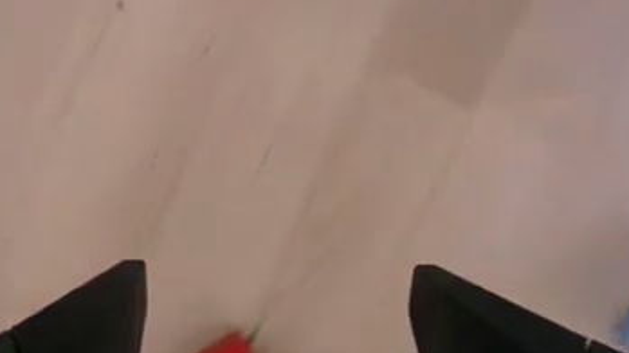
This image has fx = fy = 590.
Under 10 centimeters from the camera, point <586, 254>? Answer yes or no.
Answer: No
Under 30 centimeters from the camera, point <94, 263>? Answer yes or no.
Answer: Yes
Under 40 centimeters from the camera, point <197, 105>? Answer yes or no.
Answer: Yes
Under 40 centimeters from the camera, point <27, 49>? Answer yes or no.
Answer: Yes
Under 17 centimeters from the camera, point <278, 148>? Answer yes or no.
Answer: No
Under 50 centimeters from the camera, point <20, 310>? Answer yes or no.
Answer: Yes
